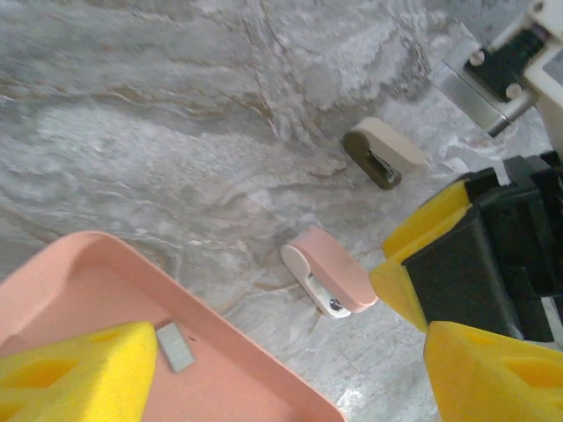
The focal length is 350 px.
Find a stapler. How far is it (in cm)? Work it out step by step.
Position in the image: (329, 274)
Opposite edges: (300, 235), (359, 311)
Size in pixels = sqrt((359 - 300)**2 + (311 - 235)**2) = 96 px
Physical size ~ 6.1 cm
Distance from the camera = focal length * physical size / size in pixels = 350 * 6.1 / 96 = 22.2 cm
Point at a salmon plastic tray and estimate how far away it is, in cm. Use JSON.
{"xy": [89, 283], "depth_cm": 19.3}
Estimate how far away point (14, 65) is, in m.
0.224
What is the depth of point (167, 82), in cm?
26.5
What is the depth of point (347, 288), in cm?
21.4
